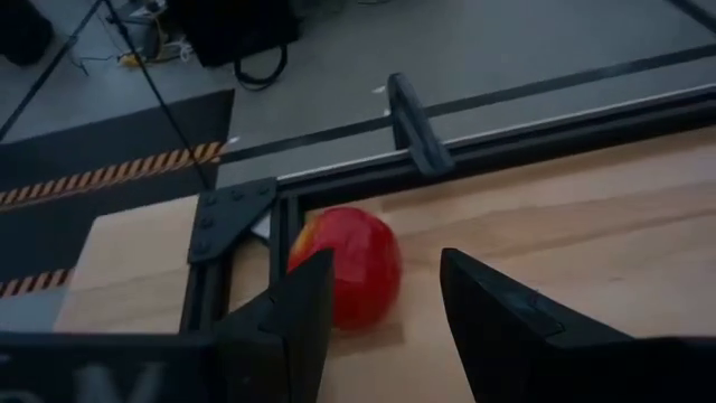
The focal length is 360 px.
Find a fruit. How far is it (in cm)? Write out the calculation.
Pixel: (344, 230)
Edge pixels: (313, 219), (388, 309)
Size in the image = sqrt((388 - 313)**2 + (309 - 219)**2) = 117 px
True size ~ 6.3 cm
Depth = focal length * true size / size in the image = 360 * 6.3 / 117 = 19.4 cm
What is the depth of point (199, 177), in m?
1.565
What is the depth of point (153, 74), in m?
2.210
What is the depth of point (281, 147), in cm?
159.3
